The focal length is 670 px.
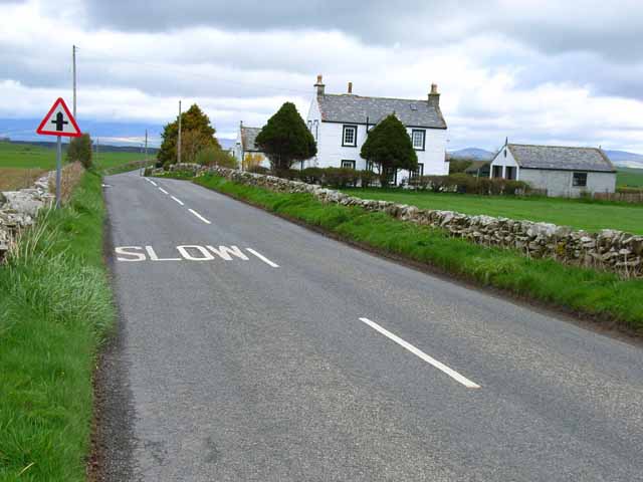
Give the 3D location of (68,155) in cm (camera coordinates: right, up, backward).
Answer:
(-1784, 606, -4697)

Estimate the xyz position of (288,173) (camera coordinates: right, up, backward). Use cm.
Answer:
(-236, 491, -4812)

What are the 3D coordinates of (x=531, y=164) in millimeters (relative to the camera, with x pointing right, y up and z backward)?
(19111, 6979, -60406)

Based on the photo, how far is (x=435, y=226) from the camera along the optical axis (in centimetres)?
1733

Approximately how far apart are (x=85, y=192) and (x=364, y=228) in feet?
40.1

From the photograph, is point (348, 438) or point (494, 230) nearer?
point (348, 438)

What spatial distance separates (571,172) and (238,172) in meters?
36.1

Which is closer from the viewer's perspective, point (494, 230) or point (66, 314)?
point (66, 314)

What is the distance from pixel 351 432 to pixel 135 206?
21.3 m

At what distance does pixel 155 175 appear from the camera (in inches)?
2361

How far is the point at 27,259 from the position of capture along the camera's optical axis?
31.6 ft

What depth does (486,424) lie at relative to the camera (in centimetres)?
556

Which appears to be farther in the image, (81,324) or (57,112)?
(57,112)

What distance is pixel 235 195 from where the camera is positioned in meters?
33.1

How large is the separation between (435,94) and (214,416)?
6165 cm

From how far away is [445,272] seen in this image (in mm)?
14086

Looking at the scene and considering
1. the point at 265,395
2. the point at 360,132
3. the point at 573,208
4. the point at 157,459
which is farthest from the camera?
the point at 360,132

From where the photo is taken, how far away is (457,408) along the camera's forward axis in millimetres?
5902

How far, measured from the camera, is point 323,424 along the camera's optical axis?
5469mm

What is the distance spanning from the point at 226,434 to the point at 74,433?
1.13 meters

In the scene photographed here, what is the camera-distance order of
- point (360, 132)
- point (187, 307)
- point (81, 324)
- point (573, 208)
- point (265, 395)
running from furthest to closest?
1. point (360, 132)
2. point (573, 208)
3. point (187, 307)
4. point (81, 324)
5. point (265, 395)

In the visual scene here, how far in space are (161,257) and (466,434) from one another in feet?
32.6

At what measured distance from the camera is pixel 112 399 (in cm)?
598
